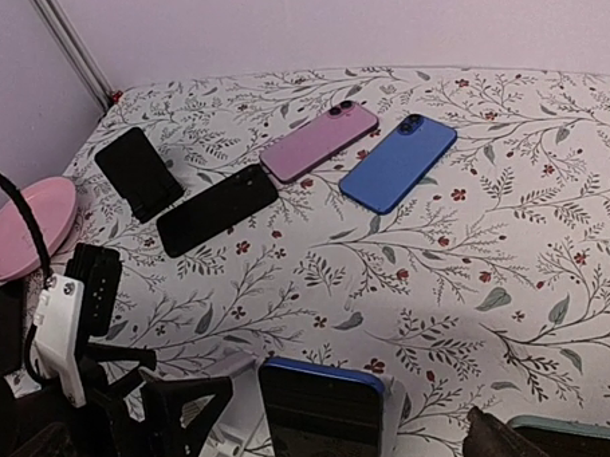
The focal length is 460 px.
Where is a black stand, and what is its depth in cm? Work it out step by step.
Position in the image: (140, 170)
Edge pixels: (116, 191), (161, 158)
Apparent size = √((161 - 116)² + (191 - 158)²) = 56 px
True size ≈ 7.0 cm
Depth = focal length · true size / apparent size = 460 · 7.0 / 56 = 57.5 cm
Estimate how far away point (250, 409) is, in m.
0.372
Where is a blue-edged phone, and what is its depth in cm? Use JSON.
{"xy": [327, 432], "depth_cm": 24.0}
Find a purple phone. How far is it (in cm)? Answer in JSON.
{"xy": [319, 141], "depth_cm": 54.9}
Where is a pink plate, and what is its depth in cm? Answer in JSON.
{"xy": [6, 241], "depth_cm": 63.4}
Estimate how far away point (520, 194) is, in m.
0.415
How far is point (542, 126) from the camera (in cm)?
45.9
